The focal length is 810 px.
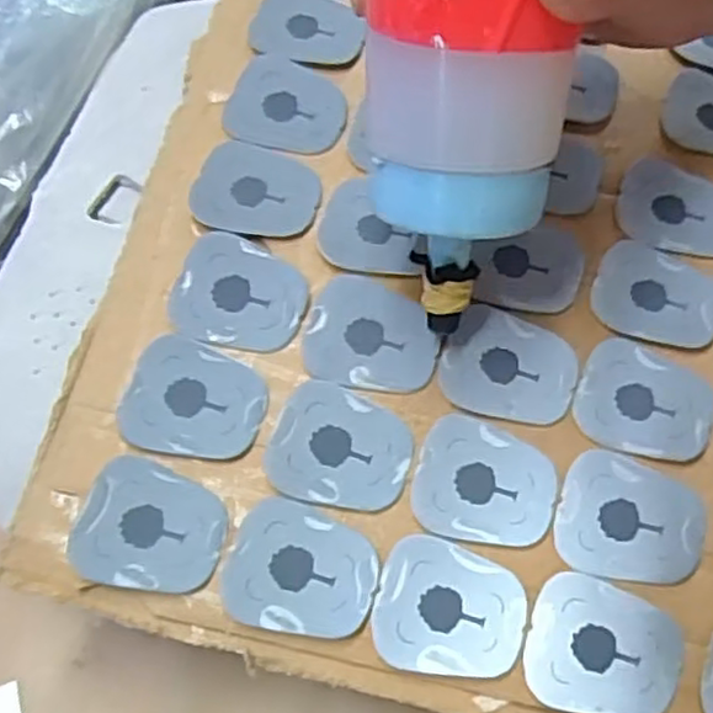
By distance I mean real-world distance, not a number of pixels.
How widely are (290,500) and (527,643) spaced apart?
0.237 ft

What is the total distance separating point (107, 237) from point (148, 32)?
0.287ft

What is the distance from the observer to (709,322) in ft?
0.823

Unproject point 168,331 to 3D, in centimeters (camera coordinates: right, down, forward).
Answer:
(-5.5, -0.7, 23.3)

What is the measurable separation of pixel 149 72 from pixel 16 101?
5.1 centimetres

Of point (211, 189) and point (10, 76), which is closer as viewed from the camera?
point (211, 189)

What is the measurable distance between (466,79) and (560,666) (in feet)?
0.476

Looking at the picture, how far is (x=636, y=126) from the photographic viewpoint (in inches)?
11.14

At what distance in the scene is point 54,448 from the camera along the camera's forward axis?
22.2 centimetres

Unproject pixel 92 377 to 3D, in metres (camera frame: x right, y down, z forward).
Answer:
(-0.076, 0.006, 0.230)

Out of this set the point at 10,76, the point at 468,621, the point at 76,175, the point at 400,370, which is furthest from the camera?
the point at 10,76

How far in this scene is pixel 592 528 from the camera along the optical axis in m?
0.220

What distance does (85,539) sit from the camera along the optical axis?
0.683 feet

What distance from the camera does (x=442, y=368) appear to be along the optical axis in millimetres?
236

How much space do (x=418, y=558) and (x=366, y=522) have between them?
1.7cm

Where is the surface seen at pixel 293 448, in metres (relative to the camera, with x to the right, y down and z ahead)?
(-0.017, 0.026, 0.221)

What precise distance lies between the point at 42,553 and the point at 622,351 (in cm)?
17.5

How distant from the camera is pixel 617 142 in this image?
280 millimetres

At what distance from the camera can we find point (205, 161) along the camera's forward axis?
0.261 meters

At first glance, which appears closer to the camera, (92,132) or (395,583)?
(395,583)

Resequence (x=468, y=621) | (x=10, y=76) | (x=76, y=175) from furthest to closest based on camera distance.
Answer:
(x=10, y=76) > (x=76, y=175) > (x=468, y=621)

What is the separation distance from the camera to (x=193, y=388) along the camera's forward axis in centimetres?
22.7

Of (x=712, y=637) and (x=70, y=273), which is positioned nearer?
(x=712, y=637)
